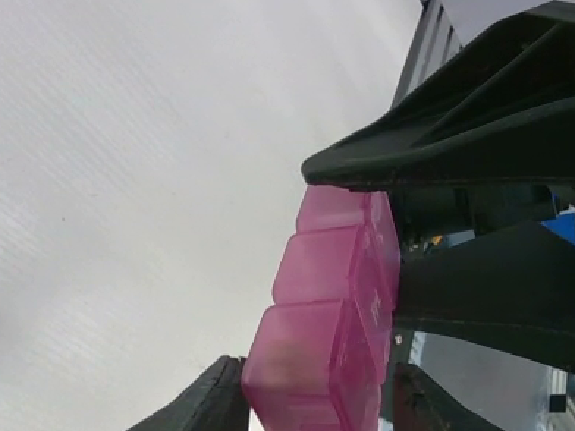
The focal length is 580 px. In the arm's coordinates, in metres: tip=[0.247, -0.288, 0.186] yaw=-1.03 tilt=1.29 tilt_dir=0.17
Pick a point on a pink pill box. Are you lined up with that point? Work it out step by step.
Pink pill box: at (319, 355)
Where the gripper would land if lowered vertically: (318, 369)
Offset right in the image ~ -0.024 m
Offset up in the image ~ -0.001 m
Image right, in the arm's axes = (cos(yaw), sin(yaw)) = (cos(-1.03), sin(-1.03)) = (0.515, -0.857)
Image up, in the arm's axes = (-sin(yaw), cos(yaw)) = (0.857, 0.515)
Move = offset right * image right + offset up * image up = -0.024 * (0.515, -0.857) + (-0.001) * (0.857, 0.515) = (-0.013, 0.020) m
Goal = tip + move = (0.247, -0.288) + (-0.013, 0.020) = (0.234, -0.268) m
Distance to move = sqrt((-0.013)**2 + 0.020**2) = 0.024 m
Lined up (within 0.02 m)? 0.024 >= 0.02, so no
